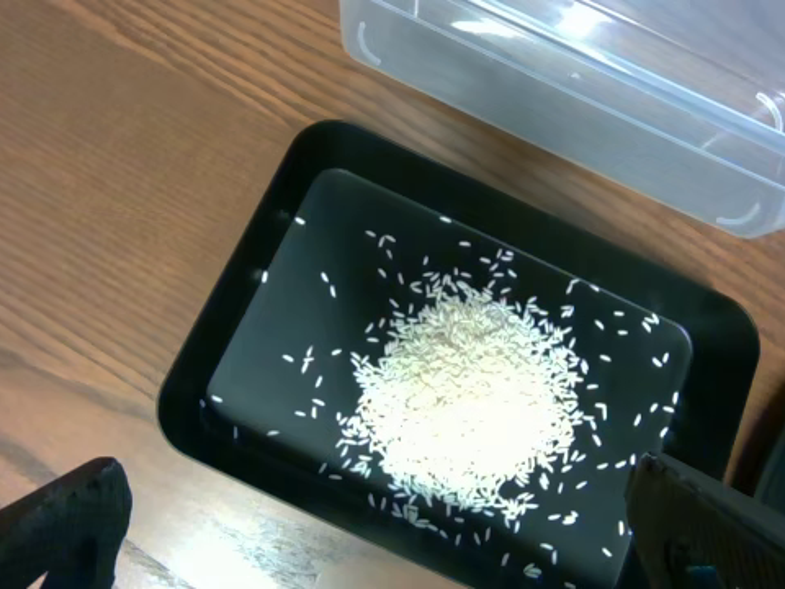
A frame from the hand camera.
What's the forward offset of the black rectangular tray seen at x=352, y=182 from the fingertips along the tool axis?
24.3 cm
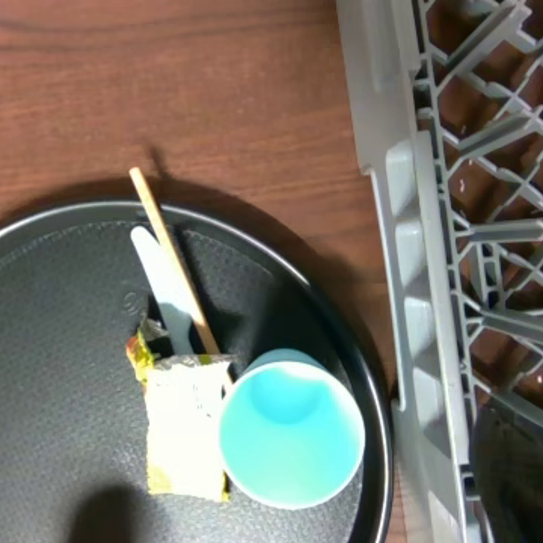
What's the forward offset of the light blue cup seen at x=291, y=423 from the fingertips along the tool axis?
17.8 cm
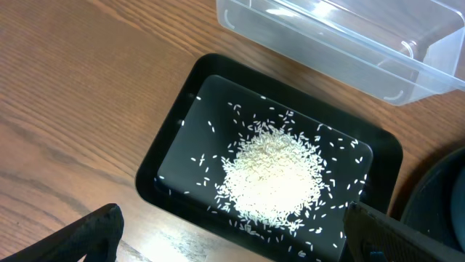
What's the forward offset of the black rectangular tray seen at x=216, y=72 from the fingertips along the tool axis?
24.3 cm
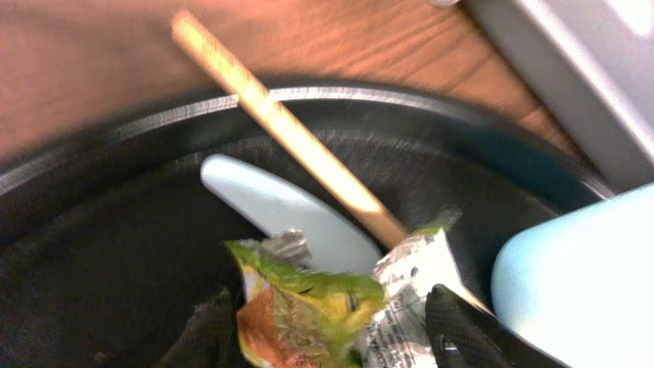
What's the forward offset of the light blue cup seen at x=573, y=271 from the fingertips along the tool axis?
0.7 cm
